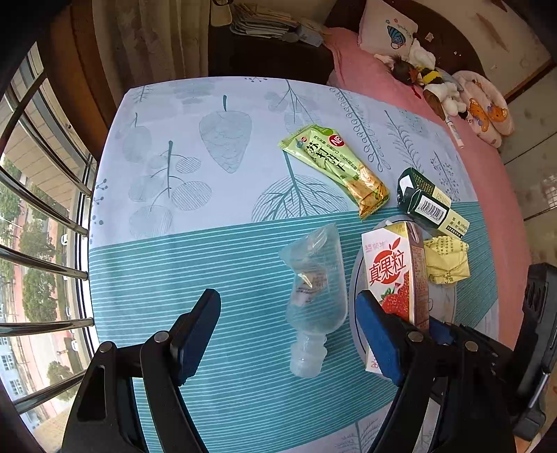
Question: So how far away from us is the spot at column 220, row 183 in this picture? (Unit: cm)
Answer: The distance from the camera to the spot at column 220, row 183 is 18.6 cm.

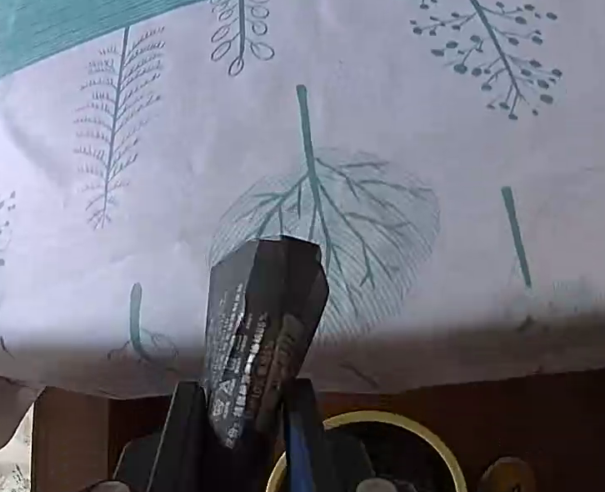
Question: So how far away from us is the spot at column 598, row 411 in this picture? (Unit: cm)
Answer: The distance from the camera to the spot at column 598, row 411 is 67.7 cm.

